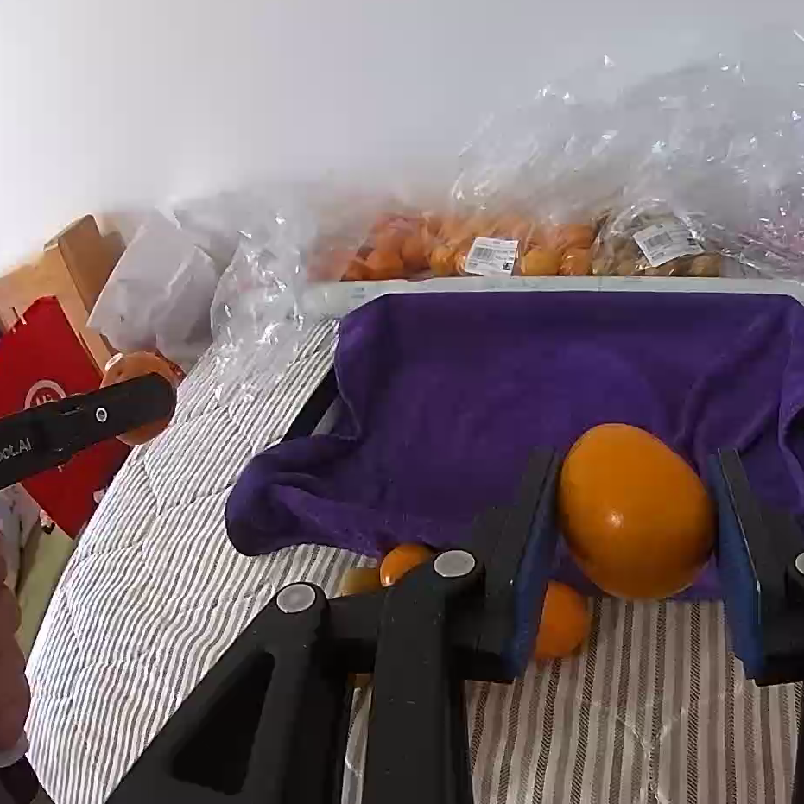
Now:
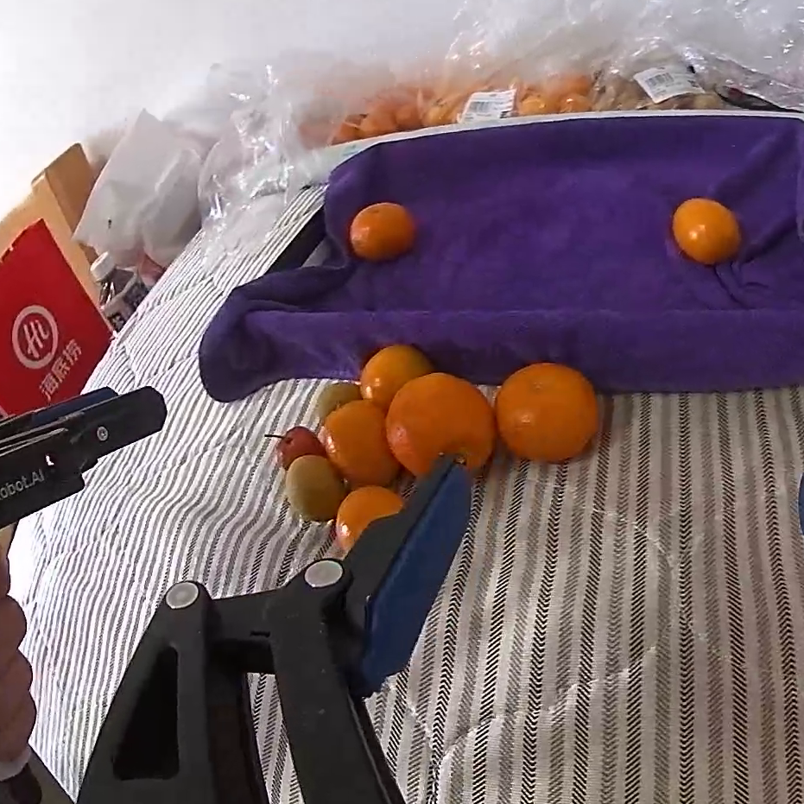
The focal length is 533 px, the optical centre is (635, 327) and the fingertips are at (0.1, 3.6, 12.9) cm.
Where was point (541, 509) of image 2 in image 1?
[539, 697]
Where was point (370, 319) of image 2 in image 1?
[383, 503]
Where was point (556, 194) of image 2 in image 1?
[555, 370]
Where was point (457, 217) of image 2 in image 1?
[462, 387]
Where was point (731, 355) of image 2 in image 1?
[707, 562]
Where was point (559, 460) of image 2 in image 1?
[554, 656]
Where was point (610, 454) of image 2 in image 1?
[597, 654]
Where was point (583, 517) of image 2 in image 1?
[573, 706]
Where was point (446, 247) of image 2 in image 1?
[451, 420]
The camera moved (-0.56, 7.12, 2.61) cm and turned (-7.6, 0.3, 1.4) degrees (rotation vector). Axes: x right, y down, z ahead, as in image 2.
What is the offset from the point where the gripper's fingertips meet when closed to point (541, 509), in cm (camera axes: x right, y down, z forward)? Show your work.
Match in image 1: (539, 697)
Lens distortion: too large to triangulate
Depth ≈ 18.7 cm
Right of the camera ≈ -3.4 cm
Down from the camera ≈ 6.7 cm
From the fingertips = (right, down, depth) − fingertips = (-3.4, 6.7, 18.7) − (0.1, 3.6, 12.9) = (-3.5, 3.1, 5.8) cm
Is that point where the fingertips would close? no
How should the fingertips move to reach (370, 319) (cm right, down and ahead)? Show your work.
Match in image 1: (383, 503)
Lens distortion: too large to triangulate
Depth ≈ 22.1 cm
Right of the camera ≈ -12.0 cm
Down from the camera ≈ -0.4 cm
From the fingertips = (right, down, depth) − fingertips = (-12.0, -0.4, 22.1) − (0.1, 3.6, 12.9) = (-12.1, -4.0, 9.2) cm
Is that point where the fingertips would close? no
